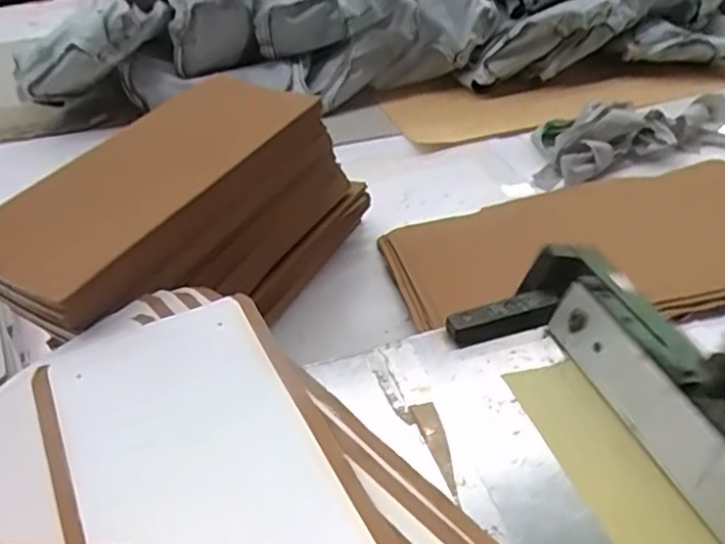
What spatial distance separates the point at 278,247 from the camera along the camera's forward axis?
0.572m

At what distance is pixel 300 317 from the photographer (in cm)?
63.4

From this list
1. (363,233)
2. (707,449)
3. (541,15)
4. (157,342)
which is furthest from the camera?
(541,15)

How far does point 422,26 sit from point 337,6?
4.78 inches

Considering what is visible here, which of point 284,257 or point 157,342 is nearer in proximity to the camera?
point 157,342

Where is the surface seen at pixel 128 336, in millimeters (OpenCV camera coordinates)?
(-149, 41, 408)

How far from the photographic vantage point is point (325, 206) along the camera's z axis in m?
0.635

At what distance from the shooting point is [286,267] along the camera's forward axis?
0.585 metres

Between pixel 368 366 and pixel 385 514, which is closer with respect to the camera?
pixel 385 514

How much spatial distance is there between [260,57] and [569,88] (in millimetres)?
452

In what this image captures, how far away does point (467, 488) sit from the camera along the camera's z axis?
34.0 cm

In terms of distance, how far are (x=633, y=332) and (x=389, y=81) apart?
25.25 inches

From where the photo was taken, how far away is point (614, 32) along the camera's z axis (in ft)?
3.026

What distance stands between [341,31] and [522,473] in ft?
2.349

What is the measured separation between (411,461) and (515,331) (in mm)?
119

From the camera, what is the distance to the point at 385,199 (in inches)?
29.04

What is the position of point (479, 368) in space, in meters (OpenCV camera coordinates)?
(0.073, 0.060, 0.400)

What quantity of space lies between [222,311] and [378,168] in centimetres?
41.4

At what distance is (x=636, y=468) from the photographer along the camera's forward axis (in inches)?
13.78

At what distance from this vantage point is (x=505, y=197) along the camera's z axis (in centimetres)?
75.2

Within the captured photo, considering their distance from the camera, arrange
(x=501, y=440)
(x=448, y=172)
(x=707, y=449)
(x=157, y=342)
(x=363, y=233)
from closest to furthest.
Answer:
(x=707, y=449)
(x=501, y=440)
(x=157, y=342)
(x=363, y=233)
(x=448, y=172)

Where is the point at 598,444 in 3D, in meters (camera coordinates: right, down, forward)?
(0.132, 0.097, 0.361)

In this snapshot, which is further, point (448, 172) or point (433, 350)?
point (448, 172)
